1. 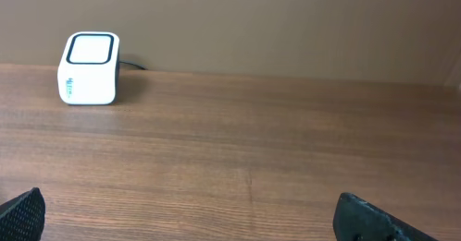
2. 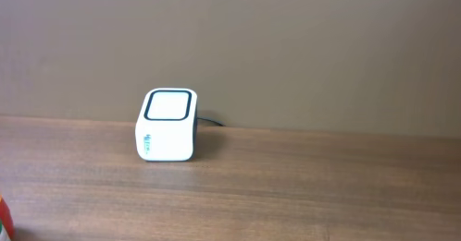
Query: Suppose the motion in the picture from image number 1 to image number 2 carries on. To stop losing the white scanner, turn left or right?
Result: Right
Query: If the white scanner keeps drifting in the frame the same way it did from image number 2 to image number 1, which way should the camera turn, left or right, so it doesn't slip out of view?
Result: Left
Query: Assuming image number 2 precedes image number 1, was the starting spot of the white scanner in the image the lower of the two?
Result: Yes
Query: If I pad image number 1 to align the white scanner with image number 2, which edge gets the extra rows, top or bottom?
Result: Top
